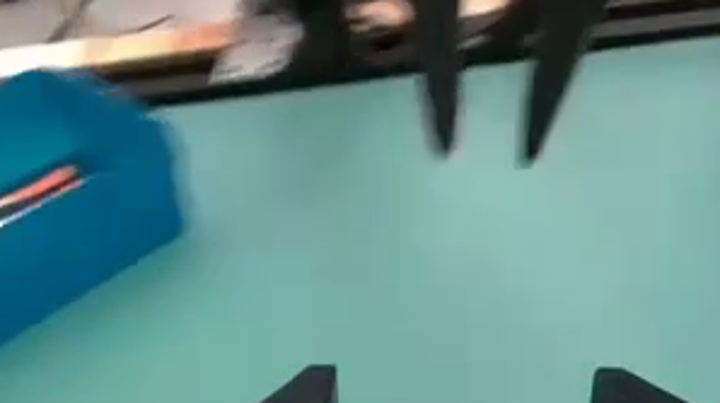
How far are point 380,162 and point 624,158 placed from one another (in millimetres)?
156

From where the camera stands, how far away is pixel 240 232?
0.485m

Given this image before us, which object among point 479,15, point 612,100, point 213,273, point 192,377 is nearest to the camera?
point 192,377

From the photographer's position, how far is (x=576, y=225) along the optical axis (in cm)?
44.1

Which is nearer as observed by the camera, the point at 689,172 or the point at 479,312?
the point at 479,312

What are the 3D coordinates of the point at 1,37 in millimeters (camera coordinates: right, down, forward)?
(-1437, -653, 3257)

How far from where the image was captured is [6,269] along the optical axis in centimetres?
42.0

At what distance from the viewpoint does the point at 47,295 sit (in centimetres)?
44.3

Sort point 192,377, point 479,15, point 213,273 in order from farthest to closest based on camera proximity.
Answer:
point 479,15 → point 213,273 → point 192,377

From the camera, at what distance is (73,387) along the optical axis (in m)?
0.399

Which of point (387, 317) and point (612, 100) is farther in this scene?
point (612, 100)

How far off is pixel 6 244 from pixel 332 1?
305mm

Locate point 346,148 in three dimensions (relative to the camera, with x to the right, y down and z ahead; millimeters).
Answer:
(-9, -36, 544)

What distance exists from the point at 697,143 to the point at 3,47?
3.200m

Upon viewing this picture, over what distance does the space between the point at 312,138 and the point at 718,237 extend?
0.278 meters

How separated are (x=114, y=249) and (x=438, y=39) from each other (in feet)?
1.084

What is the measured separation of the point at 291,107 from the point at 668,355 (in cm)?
34.9

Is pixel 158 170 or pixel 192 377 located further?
pixel 158 170

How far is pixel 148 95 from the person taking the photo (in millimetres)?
639

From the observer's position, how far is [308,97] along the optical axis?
0.612 metres

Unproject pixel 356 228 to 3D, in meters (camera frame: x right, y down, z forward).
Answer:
(-0.002, 0.017, 0.471)

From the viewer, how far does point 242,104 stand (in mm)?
620

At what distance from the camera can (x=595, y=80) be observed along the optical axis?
56.8cm
